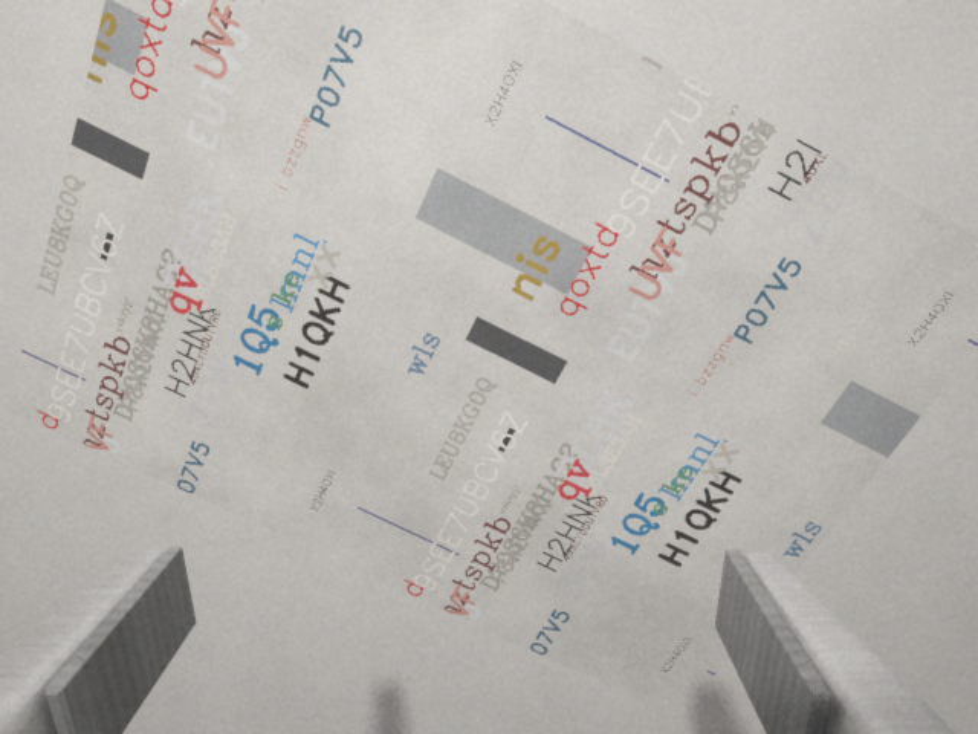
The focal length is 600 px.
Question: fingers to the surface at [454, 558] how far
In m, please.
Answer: 0.135

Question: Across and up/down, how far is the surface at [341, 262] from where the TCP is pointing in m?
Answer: left by 0.045, then up by 0.040

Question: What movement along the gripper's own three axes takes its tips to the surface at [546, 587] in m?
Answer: right by 0.027, then down by 0.087, then forward by 0.110

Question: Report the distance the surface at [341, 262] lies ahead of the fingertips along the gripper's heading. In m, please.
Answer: 0.116

